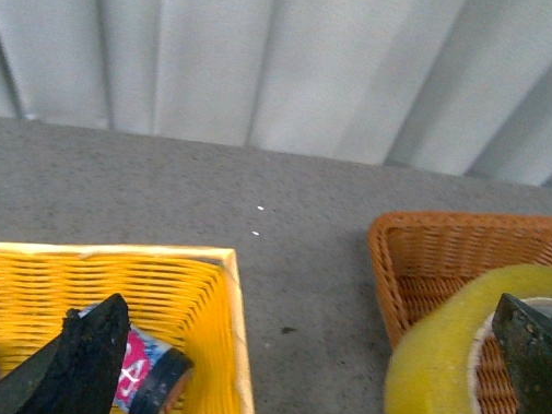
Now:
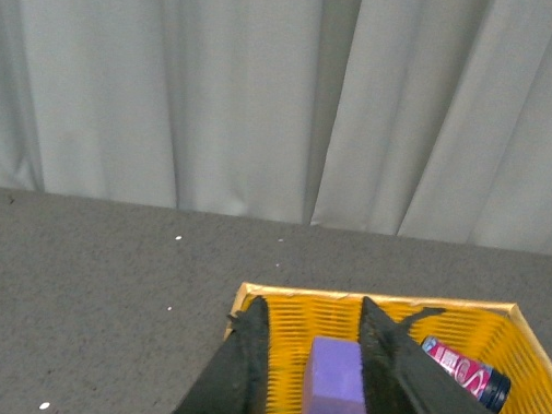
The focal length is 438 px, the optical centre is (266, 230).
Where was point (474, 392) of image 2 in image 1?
[125, 393]
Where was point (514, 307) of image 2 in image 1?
[230, 254]
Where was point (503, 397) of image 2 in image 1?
[161, 398]
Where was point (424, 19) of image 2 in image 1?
out of view
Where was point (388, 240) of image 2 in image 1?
[136, 143]
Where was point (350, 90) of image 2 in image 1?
out of view
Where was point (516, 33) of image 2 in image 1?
out of view
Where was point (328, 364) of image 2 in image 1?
out of view
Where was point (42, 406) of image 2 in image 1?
out of view
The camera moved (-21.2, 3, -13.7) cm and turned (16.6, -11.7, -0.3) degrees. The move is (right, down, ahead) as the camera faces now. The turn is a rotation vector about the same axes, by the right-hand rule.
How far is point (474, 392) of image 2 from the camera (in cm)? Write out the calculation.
Same point in image 1: (125, 393)
Lens distortion: small
With the camera's turn undone = (125, 393) rotated by (-16.6, 11.7, 0.3) degrees = (203, 547)
Shift in x = 203 - 474 = -271 px
Pixels from centre = 203 - 266 = -63 px
Depth = (focal length · move right - pixels from centre · move ahead) / shift = (438 · (-21.2) - (-63) · (-13.7)) / (-271) = (-9285.6 - 863.1) / (-271) = -10148.7 / (-271) = 37.4 cm
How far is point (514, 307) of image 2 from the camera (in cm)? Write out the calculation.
Same point in image 1: (230, 254)
Lens distortion: small
With the camera's turn undone = (230, 254) rotated by (-16.6, 11.7, 0.3) degrees = (321, 388)
Shift in x = 321 - 514 = -193 px
Pixels from centre = 321 - 266 = 55 px
Depth = (focal length · move right - pixels from centre · move ahead) / shift = (438 · (-21.2) - 55 · (-13.7)) / (-193) = (-9285.6 - (-753.5)) / (-193) = -8532.1 / (-193) = 44.2 cm
